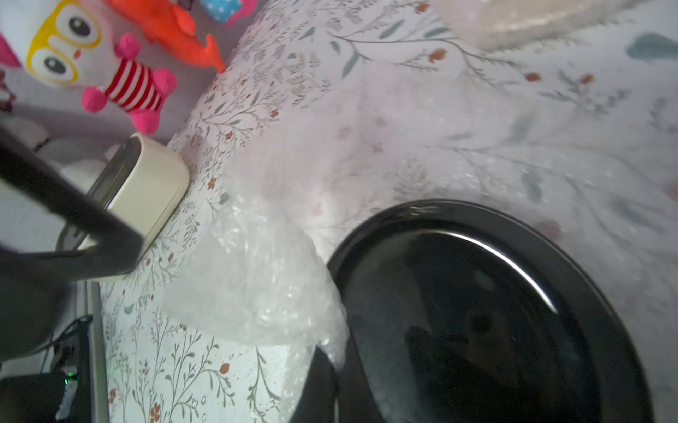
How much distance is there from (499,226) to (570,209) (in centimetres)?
4.0

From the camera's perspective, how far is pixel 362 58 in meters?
0.270

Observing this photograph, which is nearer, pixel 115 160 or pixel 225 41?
pixel 115 160

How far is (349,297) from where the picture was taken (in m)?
0.166

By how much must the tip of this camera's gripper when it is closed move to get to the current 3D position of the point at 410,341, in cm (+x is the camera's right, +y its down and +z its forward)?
(4.3, 2.4, 4.6)

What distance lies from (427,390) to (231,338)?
17.1cm

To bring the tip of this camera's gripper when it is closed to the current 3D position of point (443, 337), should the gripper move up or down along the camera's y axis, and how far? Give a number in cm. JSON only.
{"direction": "down", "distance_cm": 1.8}

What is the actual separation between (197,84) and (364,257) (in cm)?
50.5

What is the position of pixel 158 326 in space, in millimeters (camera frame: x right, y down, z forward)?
(-207, 130, 276)

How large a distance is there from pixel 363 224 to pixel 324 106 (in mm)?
161

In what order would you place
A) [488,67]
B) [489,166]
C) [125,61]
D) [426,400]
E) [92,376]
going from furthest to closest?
[125,61]
[92,376]
[488,67]
[489,166]
[426,400]

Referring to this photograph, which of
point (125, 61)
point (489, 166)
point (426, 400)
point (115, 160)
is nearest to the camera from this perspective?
point (426, 400)

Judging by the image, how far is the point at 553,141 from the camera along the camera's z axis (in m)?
0.147

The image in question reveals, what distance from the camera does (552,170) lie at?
0.465 feet

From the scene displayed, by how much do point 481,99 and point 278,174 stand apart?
202 mm

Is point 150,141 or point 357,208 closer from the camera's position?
point 357,208

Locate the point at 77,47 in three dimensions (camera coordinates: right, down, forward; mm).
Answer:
(-360, -207, 328)

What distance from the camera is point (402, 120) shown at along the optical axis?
0.692 ft

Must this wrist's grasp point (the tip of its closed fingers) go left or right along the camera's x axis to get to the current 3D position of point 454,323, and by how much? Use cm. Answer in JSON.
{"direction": "right", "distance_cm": 6.6}

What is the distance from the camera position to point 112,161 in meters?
0.357

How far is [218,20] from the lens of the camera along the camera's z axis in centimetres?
45.0

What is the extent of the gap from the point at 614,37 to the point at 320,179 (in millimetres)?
224

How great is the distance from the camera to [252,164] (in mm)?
302

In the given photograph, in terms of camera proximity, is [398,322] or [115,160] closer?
[398,322]

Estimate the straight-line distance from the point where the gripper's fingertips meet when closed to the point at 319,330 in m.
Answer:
0.015

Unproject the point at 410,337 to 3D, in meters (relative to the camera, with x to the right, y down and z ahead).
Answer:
(0.045, 0.073, 0.142)

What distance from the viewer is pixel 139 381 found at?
25.8 cm
